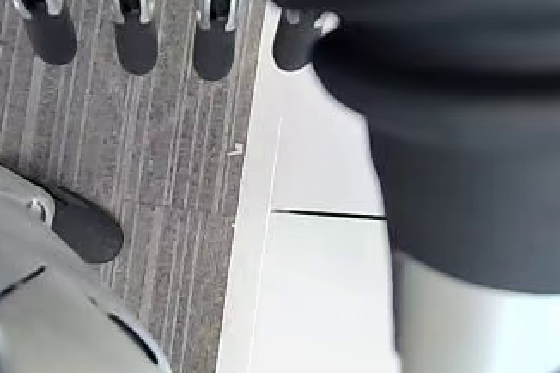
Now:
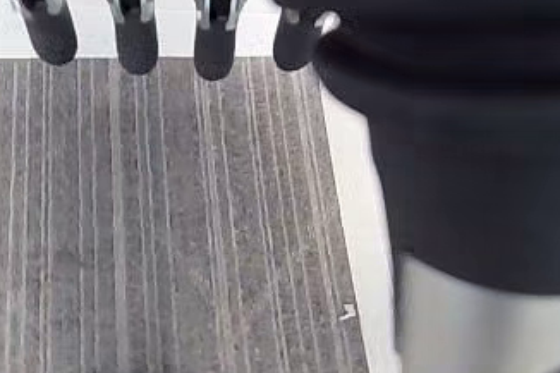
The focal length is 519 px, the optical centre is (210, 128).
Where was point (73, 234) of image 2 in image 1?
out of view
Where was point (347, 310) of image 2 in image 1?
[237, 148]
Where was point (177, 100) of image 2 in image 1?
out of view
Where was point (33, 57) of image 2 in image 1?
out of view
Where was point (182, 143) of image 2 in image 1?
out of view
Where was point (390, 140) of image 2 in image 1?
on the gripper
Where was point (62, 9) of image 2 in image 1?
on the gripper
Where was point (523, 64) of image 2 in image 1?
on the gripper
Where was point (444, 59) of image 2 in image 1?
on the gripper
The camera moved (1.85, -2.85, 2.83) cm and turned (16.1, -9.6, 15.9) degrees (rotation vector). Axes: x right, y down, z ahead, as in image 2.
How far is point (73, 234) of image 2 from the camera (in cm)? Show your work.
Same point in image 1: out of view, so can't triangulate
Depth by eye ~ 64.0 cm
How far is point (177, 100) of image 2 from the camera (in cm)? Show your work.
Same point in image 1: out of view, so can't triangulate
Depth by eye ~ 71.8 cm
